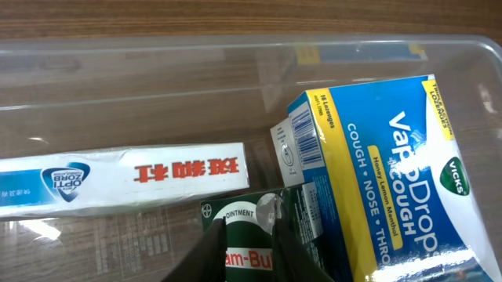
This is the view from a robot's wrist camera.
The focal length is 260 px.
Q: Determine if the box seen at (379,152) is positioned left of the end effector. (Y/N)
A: N.
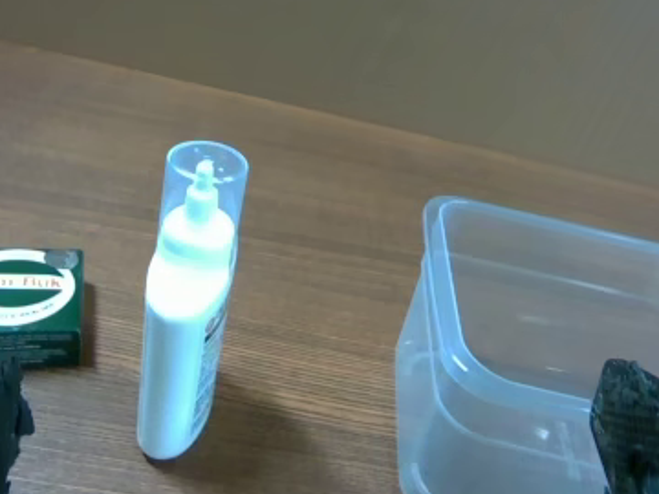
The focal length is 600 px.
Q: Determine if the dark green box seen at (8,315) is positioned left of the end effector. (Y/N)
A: Y.
